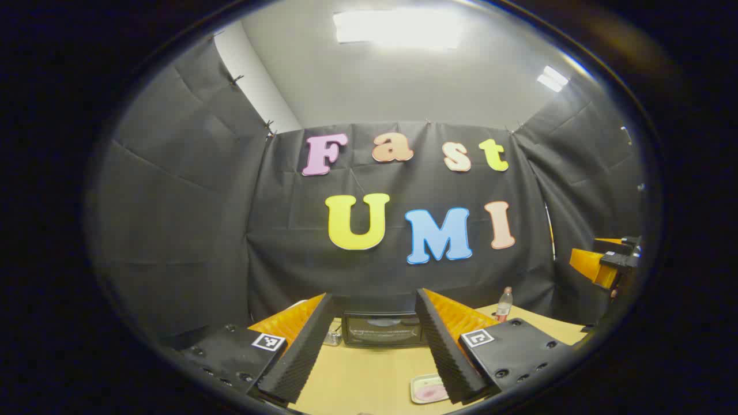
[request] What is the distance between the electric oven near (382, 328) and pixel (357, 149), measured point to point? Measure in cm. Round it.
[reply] 116 centimeters
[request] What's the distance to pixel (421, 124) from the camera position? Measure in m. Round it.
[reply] 1.23 meters
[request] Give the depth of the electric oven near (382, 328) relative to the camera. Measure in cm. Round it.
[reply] 54 centimeters
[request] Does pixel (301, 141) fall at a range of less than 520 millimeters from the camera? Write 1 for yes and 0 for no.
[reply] 0
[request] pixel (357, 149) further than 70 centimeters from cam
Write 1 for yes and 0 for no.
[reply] 1
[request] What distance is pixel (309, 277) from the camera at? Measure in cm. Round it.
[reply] 92 centimeters
